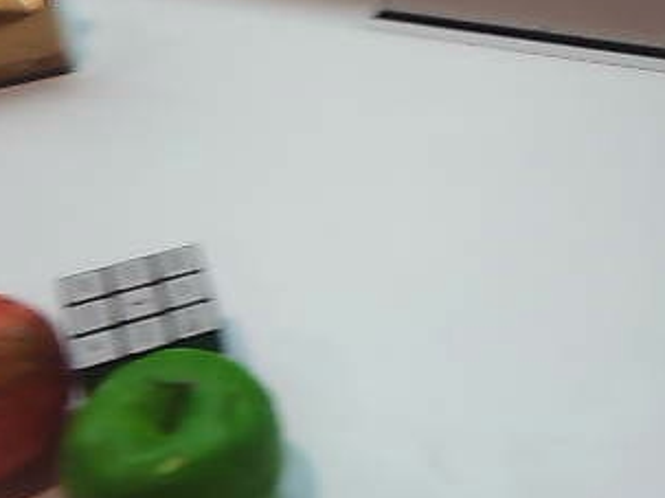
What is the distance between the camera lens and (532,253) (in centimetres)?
51.6

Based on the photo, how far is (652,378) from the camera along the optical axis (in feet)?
1.473

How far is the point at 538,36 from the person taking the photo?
0.670 metres

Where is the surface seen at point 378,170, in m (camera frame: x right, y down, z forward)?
(0.026, -0.046, 0.577)

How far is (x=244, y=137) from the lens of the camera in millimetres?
610

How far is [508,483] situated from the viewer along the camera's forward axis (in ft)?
1.365

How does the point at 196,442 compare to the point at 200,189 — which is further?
the point at 200,189

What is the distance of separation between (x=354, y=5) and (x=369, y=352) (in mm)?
329

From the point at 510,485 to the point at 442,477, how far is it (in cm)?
2.9

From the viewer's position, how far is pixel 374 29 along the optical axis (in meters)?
0.691

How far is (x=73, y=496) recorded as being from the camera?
37.3 cm

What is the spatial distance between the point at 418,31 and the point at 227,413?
0.388 m

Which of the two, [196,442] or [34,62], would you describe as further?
[34,62]

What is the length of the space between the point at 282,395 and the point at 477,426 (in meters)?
0.089

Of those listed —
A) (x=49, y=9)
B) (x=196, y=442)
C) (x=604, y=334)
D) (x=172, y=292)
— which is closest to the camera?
(x=196, y=442)

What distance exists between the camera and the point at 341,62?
663 millimetres

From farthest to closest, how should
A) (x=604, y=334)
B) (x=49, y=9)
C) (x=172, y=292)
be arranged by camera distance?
(x=49, y=9), (x=604, y=334), (x=172, y=292)

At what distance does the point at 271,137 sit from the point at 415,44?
5.29 inches

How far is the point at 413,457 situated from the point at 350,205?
170 mm

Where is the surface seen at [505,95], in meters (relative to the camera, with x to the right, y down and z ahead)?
(0.110, -0.098, 0.622)

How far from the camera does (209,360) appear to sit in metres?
0.392

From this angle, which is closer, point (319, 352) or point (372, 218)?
point (319, 352)

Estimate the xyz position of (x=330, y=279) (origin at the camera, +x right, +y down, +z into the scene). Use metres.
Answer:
(-0.001, 0.016, 0.513)
